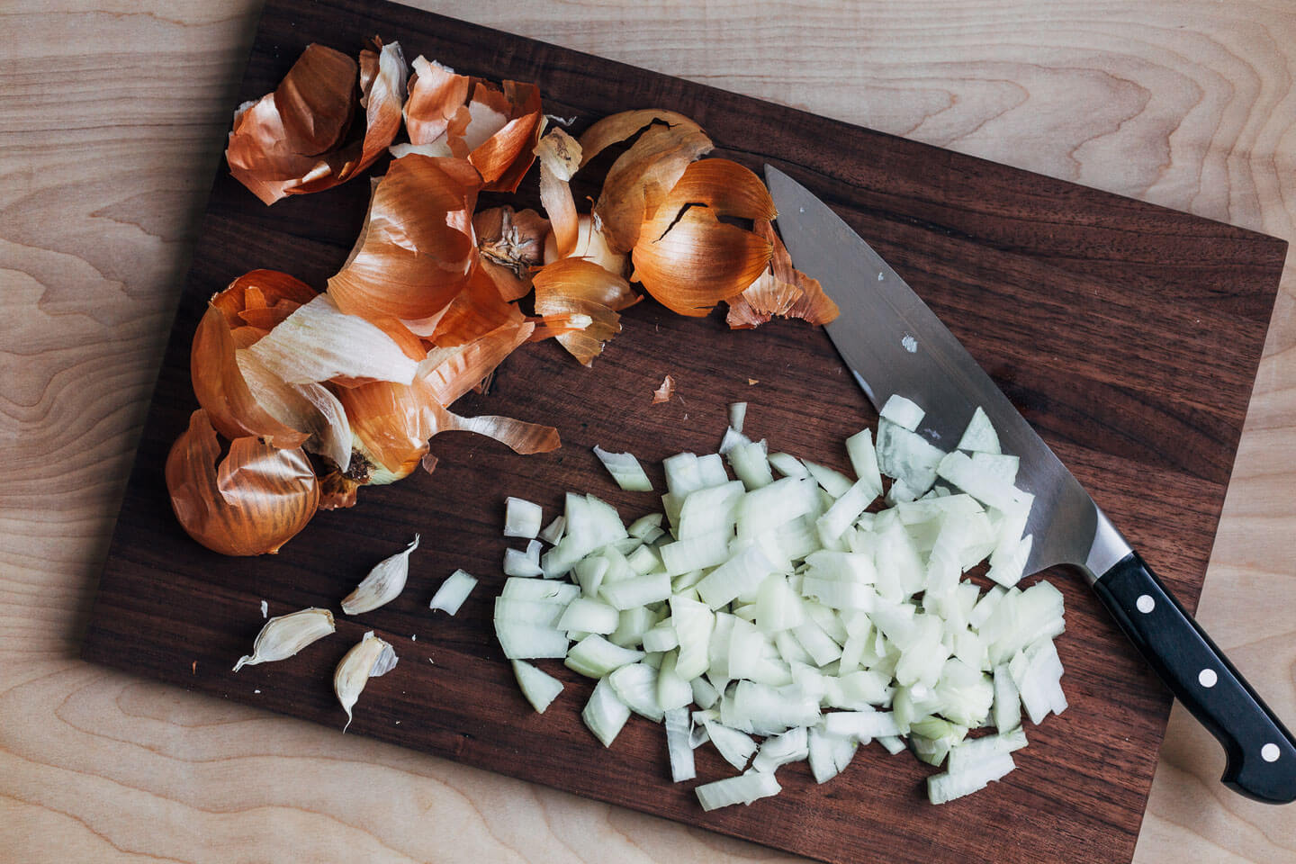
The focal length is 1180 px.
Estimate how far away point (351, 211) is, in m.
0.451
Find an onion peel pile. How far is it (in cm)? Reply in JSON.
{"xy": [442, 276], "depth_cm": 42.1}
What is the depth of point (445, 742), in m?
0.447
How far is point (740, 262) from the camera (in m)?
0.437
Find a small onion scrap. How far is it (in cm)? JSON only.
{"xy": [238, 491], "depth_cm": 42.2}
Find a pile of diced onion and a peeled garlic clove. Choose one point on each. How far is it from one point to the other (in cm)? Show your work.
Pile of diced onion: at (798, 607), depth ≈ 44.2 cm
Peeled garlic clove: at (288, 636), depth ≈ 44.1 cm
Offset in the image plane ≈ 19.1 cm
Depth offset = 44.2 - 44.1 = 0.1 cm
Distance = sqrt(offset in the image plane^2 + depth offset^2) = sqrt(19.1^2 + 0.1^2) = 19.1 cm
